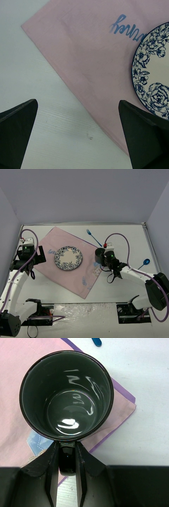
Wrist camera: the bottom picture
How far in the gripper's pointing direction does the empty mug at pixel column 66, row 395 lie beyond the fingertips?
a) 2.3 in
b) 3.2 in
a

